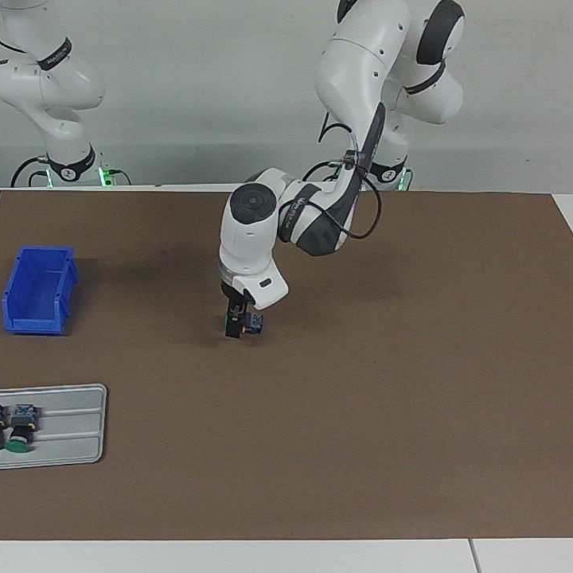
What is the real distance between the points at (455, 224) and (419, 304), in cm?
27.9
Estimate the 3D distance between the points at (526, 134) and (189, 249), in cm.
156.2
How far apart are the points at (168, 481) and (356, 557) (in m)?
0.324
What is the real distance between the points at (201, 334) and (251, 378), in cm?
13.7
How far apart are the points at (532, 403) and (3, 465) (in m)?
0.971
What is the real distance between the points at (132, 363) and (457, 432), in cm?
61.9
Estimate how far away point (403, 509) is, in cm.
80.9
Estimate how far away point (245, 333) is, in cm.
100.1
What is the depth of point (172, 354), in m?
0.973
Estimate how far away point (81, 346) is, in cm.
98.3
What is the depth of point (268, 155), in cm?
194.5
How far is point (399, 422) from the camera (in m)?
0.902
